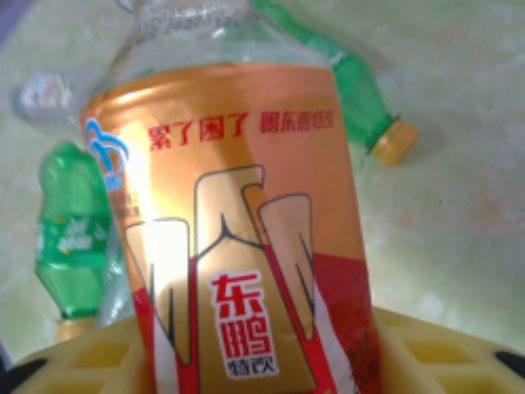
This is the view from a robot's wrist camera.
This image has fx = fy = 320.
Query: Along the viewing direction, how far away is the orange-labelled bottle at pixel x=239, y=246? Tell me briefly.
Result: Maybe 2.2in.
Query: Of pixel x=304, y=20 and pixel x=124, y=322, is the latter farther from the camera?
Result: No
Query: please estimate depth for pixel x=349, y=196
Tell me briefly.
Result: Approximately 2.6in.
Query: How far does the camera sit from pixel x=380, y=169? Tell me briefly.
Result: About 9.0in from the camera.
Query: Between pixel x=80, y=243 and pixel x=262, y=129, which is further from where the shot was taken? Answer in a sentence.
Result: Pixel x=80, y=243 is further.
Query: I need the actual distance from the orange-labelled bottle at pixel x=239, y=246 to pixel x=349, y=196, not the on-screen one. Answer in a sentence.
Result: That's roughly 1.0in.
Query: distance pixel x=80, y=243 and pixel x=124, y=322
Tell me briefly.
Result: About 7.3in apart.
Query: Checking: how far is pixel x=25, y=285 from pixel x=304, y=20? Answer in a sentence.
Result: I get 14.5in.
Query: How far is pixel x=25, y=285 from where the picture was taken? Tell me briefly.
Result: 12.4in or so.
